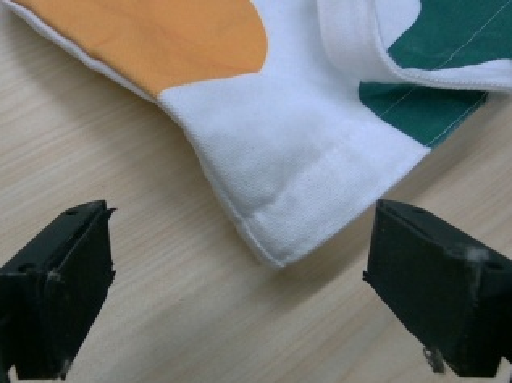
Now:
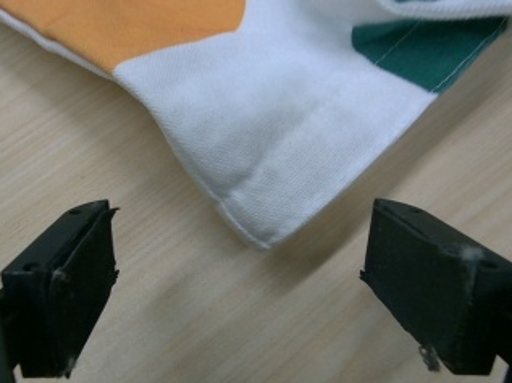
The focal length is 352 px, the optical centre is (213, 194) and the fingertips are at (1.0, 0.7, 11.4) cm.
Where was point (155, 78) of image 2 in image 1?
[195, 106]
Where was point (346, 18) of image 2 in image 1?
[357, 75]
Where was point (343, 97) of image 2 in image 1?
[353, 142]
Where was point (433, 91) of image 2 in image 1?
[427, 145]
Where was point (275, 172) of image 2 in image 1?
[295, 199]
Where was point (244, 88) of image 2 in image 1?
[270, 123]
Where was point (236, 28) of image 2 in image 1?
[259, 70]
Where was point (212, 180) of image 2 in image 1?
[239, 201]
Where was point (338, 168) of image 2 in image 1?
[348, 202]
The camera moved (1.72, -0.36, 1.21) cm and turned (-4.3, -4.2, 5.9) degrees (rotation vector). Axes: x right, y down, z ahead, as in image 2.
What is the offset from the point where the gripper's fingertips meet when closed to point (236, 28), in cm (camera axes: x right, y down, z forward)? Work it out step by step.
Same point in image 1: (259, 70)
Lens distortion: small
With the camera's turn undone = (259, 70) rotated by (4.3, 4.2, -5.9) degrees = (272, 32)
Parallax in x = 272 - 236 = 36 px
Pixels from centre = 272 - 213 = 59 px
Depth = (focal length × move right - pixels from centre × move ahead) / parallax = (352 × 1.72 - 59 × 1.21) / 36 = (605.44 - 71.39) / 36 = 534.05 / 36 = 14.8 cm
Right of the camera = (x - centre x) × depth / focal length = (236 - 213) × 14.8 / 352 = 1.0 cm
Down from the camera = (y - centre y) × depth / focal length = (28 - 194) × 14.8 / 352 = -7.0 cm
Offset = (right, down, depth) - fingertips = (1.0, -7.0, 14.8) - (1.0, 0.7, 11.4) = (0.0, -7.7, 3.4) cm
Between the fingers? no
